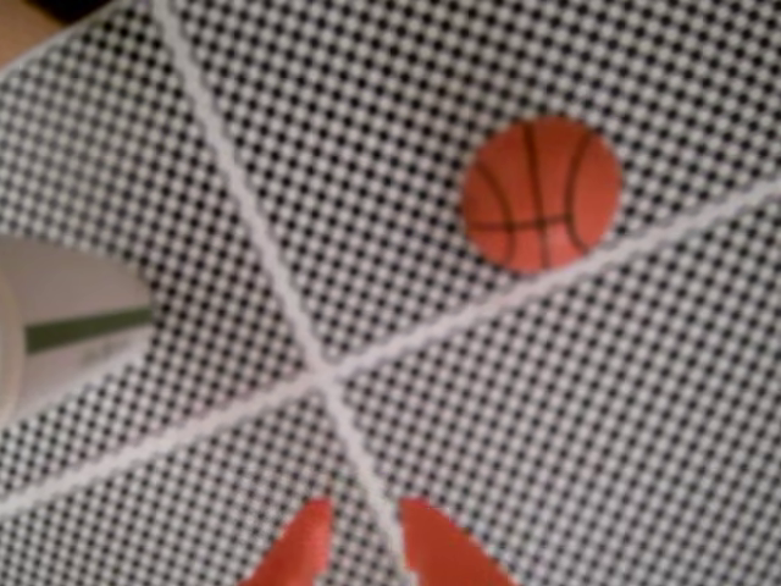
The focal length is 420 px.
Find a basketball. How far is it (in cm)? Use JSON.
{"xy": [539, 193], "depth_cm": 15.1}
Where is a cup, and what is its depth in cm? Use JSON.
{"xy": [61, 319], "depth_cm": 15.3}
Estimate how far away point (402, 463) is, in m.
0.232
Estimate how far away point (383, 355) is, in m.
0.227
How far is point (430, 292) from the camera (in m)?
0.221
